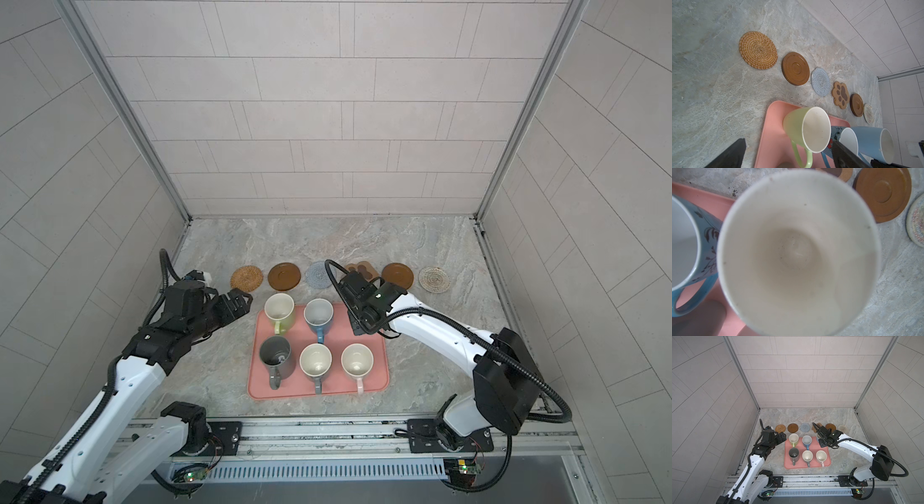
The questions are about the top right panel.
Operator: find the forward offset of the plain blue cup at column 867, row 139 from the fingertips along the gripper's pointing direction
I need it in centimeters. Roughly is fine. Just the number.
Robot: 13
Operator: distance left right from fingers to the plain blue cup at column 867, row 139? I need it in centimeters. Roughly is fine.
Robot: 25 right
